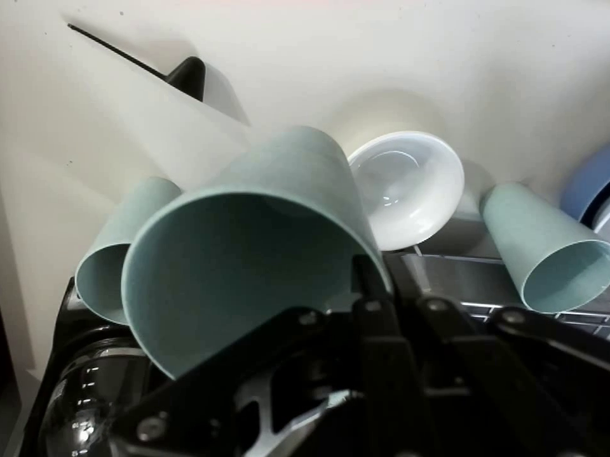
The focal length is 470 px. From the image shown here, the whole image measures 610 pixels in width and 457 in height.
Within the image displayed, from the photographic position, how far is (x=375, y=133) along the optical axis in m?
0.45

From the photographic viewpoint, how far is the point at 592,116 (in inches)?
18.50

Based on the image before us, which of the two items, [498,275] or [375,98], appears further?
[498,275]

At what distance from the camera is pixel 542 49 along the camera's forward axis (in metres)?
0.42

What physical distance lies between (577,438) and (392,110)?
1.298ft

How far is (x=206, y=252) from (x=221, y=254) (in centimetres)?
1.1

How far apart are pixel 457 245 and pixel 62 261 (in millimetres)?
444

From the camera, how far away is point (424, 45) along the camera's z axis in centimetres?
40.7

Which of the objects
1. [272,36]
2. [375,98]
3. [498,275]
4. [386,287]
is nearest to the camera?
[386,287]

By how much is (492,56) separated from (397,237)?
193 mm

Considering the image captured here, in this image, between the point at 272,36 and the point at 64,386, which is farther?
the point at 64,386

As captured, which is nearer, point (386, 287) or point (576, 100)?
point (386, 287)

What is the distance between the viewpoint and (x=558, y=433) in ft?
0.24

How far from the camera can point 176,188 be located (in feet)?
1.49

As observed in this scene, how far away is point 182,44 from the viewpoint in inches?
15.05

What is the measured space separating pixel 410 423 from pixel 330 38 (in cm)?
37.1

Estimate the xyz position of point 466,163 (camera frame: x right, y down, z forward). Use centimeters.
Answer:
(16.6, -6.7, 48.7)

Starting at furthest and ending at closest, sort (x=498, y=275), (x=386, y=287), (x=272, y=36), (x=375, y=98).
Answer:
(x=498, y=275) > (x=375, y=98) > (x=272, y=36) > (x=386, y=287)

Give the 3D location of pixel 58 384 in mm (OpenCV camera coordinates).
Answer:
(-250, 159, 468)

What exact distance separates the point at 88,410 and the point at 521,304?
0.42m

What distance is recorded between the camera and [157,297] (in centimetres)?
16.4

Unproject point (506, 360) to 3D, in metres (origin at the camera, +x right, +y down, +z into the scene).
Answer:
(0.041, 0.027, 0.097)

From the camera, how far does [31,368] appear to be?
0.58 m
